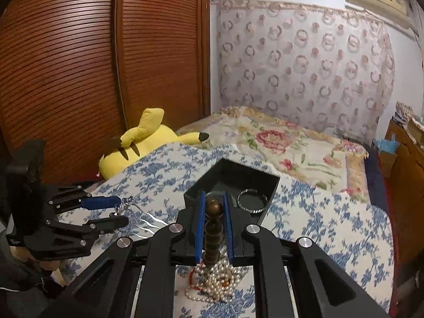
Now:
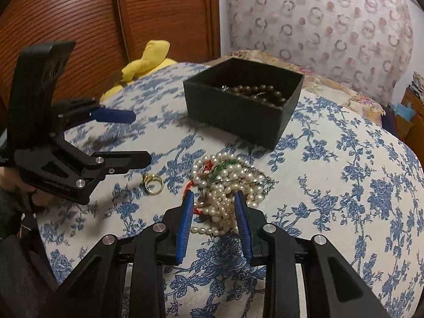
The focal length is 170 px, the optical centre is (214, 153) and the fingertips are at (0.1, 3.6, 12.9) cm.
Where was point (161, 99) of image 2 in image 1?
[162, 191]
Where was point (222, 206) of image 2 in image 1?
[215, 287]
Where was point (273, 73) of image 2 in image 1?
[256, 173]
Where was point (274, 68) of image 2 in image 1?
[257, 170]
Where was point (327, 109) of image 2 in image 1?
[300, 195]
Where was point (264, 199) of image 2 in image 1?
[241, 281]
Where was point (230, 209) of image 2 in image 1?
[219, 289]
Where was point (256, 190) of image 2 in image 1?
[235, 277]
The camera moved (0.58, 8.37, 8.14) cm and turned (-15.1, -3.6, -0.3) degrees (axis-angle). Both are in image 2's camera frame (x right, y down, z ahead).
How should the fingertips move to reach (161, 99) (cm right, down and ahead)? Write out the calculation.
In image 1: (162, 191)
Lens distortion: too large to triangulate
Depth ~ 28.3 cm
Right of the camera ~ -9.5 cm
Down from the camera ~ -9.7 cm
Offset = (right, down, depth) - fingertips = (-9.5, -9.7, 28.3) - (0.1, 3.6, 12.9) = (-9.6, -13.3, 15.4) cm
Is that point where the fingertips would close? no
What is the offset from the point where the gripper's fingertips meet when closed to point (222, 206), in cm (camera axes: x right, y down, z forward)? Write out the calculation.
In image 1: (215, 287)
Lens distortion: too large to triangulate
Depth ~ 12.8 cm
Right of the camera = (x - centre x) * depth / focal length = (222 - 214) * 12.8 / 170 = 0.6 cm
Down from the camera = (y - centre y) * depth / focal length = (206 - 153) * 12.8 / 170 = 4.0 cm
Offset = (right, down, depth) - fingertips = (0.6, 4.0, 12.8) - (0.1, 3.6, 12.9) = (0.5, 0.4, -0.1) cm
Is that point where the fingertips would close? yes
